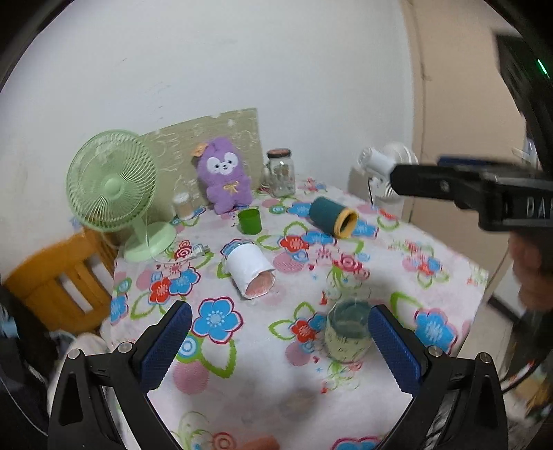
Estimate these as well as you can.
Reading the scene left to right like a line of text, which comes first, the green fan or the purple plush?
The green fan
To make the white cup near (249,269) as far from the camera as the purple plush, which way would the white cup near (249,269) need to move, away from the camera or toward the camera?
Away from the camera
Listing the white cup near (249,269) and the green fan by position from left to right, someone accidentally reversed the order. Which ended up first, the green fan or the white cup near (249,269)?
The white cup
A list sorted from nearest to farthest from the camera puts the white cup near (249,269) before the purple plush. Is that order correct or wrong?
Correct
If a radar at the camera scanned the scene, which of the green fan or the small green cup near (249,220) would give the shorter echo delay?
The green fan
